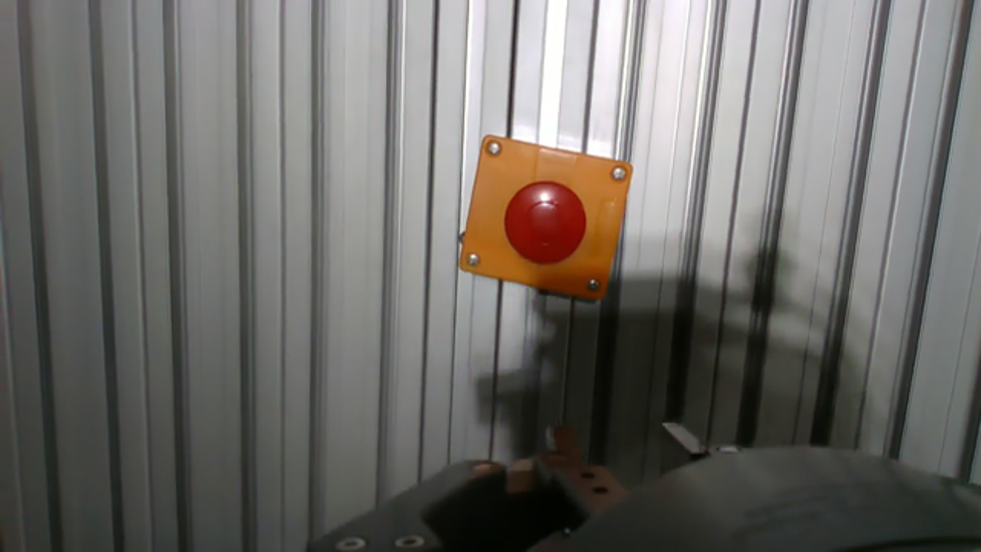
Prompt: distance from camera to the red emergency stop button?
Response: 13 inches

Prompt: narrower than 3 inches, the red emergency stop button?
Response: Yes

